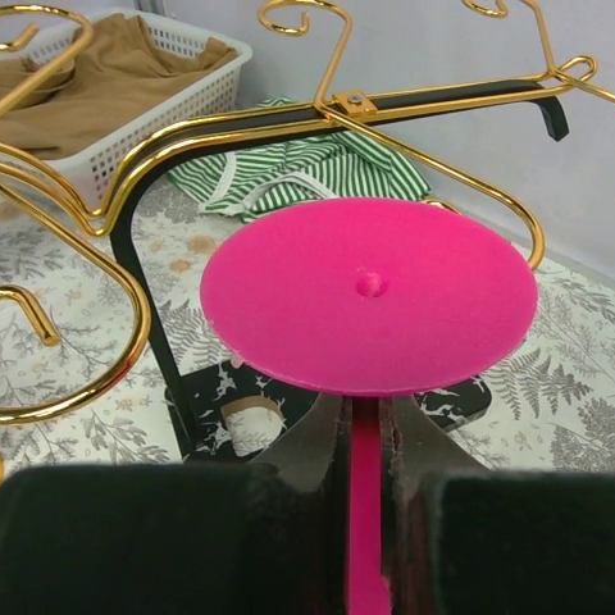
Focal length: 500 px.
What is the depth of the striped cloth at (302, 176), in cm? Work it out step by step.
Physical span ≈ 28.6 cm
Endpoints: (184, 192), (409, 162)
Apparent span = √((409 − 184)² + (192 − 162)²) = 227 px
Distance = focal length × physical span / apparent span = 500 × 28.6 / 227 = 63.0 cm
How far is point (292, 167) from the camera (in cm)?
63.5
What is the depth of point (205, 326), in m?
0.500
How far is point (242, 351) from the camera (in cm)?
9.4
